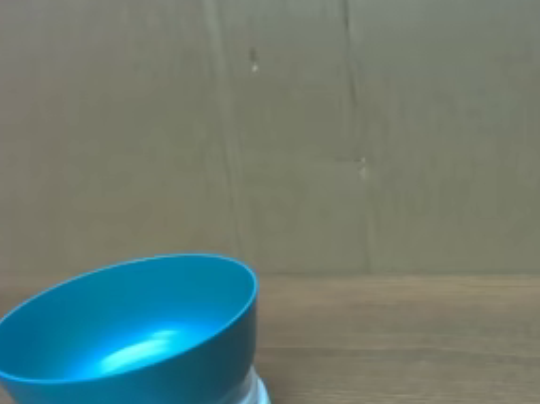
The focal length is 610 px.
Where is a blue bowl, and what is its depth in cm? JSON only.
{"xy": [121, 352], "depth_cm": 44.9}
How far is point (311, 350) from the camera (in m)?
0.519
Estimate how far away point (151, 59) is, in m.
0.618
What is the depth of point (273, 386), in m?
0.475
